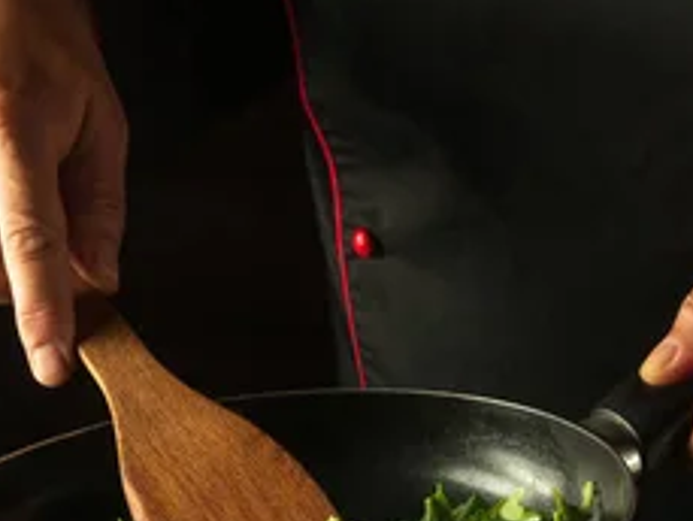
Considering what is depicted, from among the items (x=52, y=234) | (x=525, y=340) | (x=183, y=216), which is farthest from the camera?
(x=183, y=216)

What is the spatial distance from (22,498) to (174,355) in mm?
594

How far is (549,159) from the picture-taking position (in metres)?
0.94

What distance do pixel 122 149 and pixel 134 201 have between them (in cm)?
53

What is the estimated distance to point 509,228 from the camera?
96cm

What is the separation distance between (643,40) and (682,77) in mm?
26

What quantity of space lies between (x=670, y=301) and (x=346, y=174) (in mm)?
188

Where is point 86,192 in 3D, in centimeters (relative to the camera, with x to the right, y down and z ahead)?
(-12, -3, 90)

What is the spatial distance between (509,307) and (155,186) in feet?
1.72

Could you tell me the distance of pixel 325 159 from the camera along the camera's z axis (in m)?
1.04

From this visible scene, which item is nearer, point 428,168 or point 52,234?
point 52,234

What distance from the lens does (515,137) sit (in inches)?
37.5

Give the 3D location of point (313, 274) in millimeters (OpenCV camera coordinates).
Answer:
(-24, 10, 1443)

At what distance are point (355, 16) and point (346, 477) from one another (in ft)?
0.79

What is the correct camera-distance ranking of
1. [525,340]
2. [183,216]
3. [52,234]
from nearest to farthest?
[52,234] → [525,340] → [183,216]

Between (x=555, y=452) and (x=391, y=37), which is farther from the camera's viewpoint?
(x=391, y=37)

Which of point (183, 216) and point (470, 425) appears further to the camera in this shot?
point (183, 216)

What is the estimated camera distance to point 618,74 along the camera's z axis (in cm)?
92

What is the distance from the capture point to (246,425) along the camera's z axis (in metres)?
0.85

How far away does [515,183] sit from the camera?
96 cm

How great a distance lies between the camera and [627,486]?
0.71m

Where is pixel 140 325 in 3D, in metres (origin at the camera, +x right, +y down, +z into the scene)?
(-0.15, 0.05, 1.44)

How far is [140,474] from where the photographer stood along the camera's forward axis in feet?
2.77
